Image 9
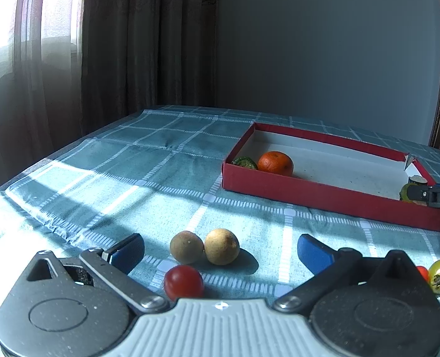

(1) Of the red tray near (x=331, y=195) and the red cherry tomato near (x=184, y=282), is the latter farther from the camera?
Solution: no
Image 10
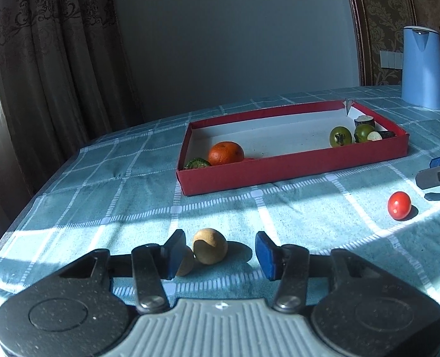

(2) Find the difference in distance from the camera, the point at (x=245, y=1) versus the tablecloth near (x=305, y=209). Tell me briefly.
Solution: Close to 700 mm.
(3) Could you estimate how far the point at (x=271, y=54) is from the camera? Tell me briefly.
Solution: Looks like 1039 mm.
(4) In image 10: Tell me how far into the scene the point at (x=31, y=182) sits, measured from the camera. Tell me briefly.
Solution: Around 596 mm.
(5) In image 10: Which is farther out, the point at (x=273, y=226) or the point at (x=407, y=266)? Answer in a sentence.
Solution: The point at (x=273, y=226) is farther.
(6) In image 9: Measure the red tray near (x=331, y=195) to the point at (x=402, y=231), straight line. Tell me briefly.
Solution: Somewhere around 106 mm.
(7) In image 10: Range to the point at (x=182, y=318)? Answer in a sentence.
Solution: It's about 55 mm away.
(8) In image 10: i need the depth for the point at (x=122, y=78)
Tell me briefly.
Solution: 1143 mm.
